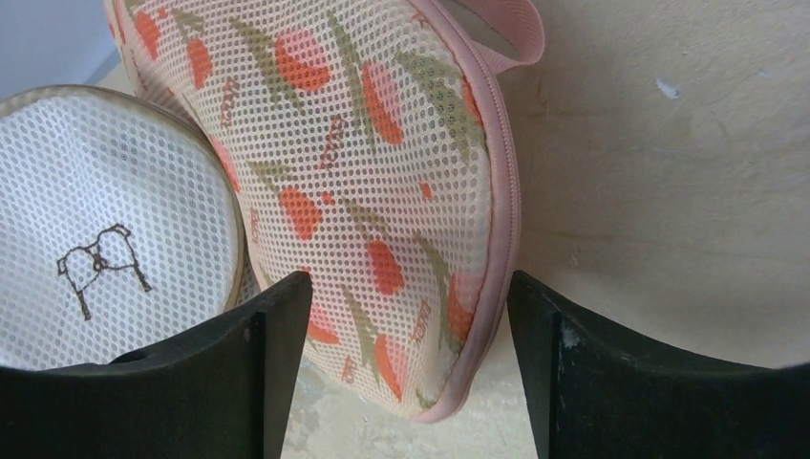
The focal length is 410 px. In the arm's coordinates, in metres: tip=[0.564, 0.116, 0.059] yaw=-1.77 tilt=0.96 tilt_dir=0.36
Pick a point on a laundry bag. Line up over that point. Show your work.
Laundry bag: at (381, 143)
Where the gripper would land: (408, 278)
Offset right in the picture ≈ -0.004 m
Offset up in the picture ≈ 0.048 m
Picture right, in the arm's axes = (cos(yaw), sin(yaw)) = (cos(-1.77), sin(-1.77)) = (-0.198, -0.980)
Picture up, in the arm's axes = (-sin(yaw), cos(yaw)) = (0.980, -0.198)
Move = offset right × picture right + offset up × picture up = -0.004 × (-0.198, -0.980) + 0.048 × (0.980, -0.198) = (0.048, -0.006) m
Target = tip + move = (0.564, 0.116) + (0.048, -0.006) = (0.612, 0.110) m
Distance to move = √(0.048² + (-0.006)²) = 0.048 m
Lined up before moving (within 0.02 m)? 0.048 ≥ 0.02, so no
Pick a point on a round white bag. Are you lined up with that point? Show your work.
Round white bag: at (104, 239)
Where the gripper would land: (408, 278)
Offset right in the picture ≈ -0.152 m
Offset up in the picture ≈ 0.008 m
Picture right, in the arm's axes = (cos(yaw), sin(yaw)) = (cos(-1.77), sin(-1.77)) = (-0.198, -0.980)
Picture up, in the arm's axes = (-sin(yaw), cos(yaw)) = (0.980, -0.198)
Move = offset right × picture right + offset up × picture up = -0.152 × (-0.198, -0.980) + 0.008 × (0.980, -0.198) = (0.038, 0.147) m
Target = tip + move = (0.564, 0.116) + (0.038, 0.147) = (0.602, 0.263) m
Distance to move = √(0.038² + 0.147²) = 0.152 m
Lined up (within 0.02 m)? 0.152 ≥ 0.02, so no
